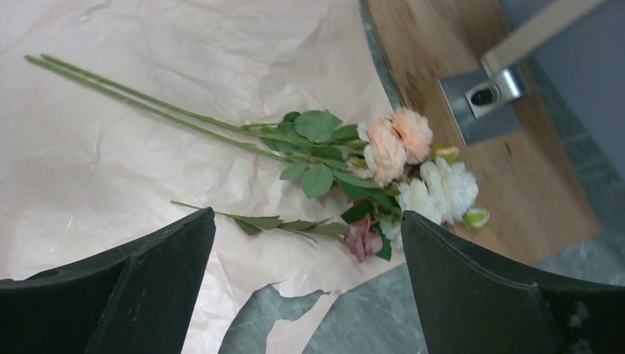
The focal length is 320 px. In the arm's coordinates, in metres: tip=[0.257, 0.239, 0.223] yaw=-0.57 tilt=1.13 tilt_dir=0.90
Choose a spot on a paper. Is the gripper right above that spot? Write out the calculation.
Paper: pixel (246, 60)
Going straight down, the gripper lands at: (273, 239)
Offset right in the picture ~ -0.041 m
Offset up in the picture ~ 0.212 m
Picture right, in the arm's axes = (cos(yaw), sin(yaw)) = (cos(-0.57), sin(-0.57)) = (0.842, -0.540)
Picture up, in the arm's axes = (-sin(yaw), cos(yaw)) = (0.540, 0.842)
Move = offset right * picture right + offset up * picture up = -0.041 * (0.842, -0.540) + 0.212 * (0.540, 0.842) = (0.080, 0.201) m
Target = tip + move = (0.257, 0.239) + (0.080, 0.201) = (0.337, 0.440) m
Length of the move = sqrt(0.080**2 + 0.201**2) = 0.216 m
Lined up (within 0.02 m)? 0.216 >= 0.02, so no
